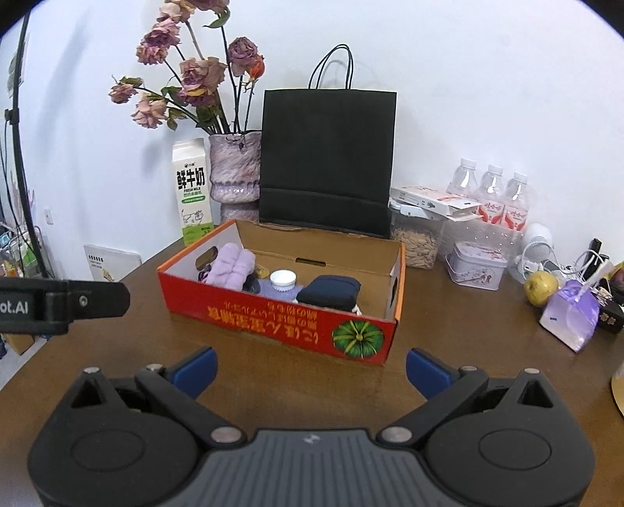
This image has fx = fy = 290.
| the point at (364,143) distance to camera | 17.7 inches. |
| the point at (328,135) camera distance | 18.4 inches. |
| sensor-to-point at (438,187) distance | 21.9 inches. |
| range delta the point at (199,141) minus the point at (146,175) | -8.5 inches. |
